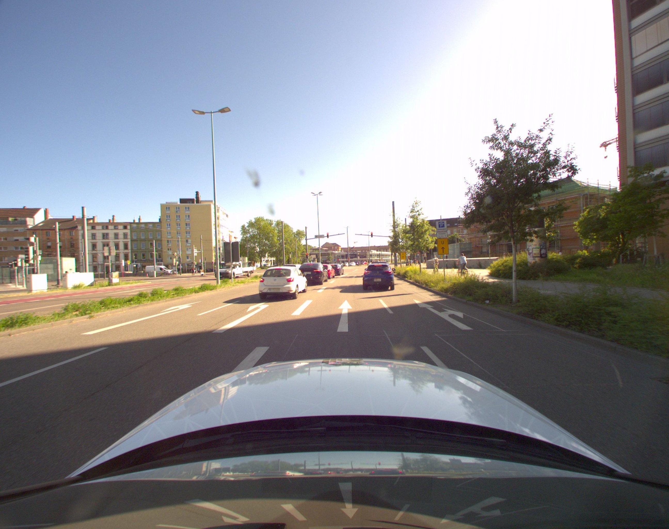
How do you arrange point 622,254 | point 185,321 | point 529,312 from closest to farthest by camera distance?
point 529,312 < point 185,321 < point 622,254

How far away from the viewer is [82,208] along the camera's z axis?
2241 centimetres

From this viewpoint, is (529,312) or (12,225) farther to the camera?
(12,225)

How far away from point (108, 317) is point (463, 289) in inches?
484

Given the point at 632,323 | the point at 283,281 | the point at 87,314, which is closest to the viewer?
the point at 632,323

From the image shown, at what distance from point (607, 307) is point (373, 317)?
195 inches

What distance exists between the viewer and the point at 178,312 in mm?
8182

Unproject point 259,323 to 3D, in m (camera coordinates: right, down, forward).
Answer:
(-2.10, 1.57, 6.60)

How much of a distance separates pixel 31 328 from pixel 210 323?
13.4 feet

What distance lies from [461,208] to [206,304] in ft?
34.1

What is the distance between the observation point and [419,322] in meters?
6.41

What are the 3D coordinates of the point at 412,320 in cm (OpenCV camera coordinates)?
(197, 151, 671)

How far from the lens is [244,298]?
454 inches

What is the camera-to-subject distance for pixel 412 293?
12511 mm

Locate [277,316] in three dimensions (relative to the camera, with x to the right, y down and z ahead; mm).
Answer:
(-1838, 1557, 7467)

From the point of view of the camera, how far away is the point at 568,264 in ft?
52.6

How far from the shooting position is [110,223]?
7883cm

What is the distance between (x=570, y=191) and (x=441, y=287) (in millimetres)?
40889

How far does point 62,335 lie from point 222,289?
9.58m

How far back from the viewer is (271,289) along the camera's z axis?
10.7 metres

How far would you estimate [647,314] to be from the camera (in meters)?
4.00

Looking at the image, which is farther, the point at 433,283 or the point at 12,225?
the point at 12,225

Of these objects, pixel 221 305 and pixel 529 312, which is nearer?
pixel 529 312
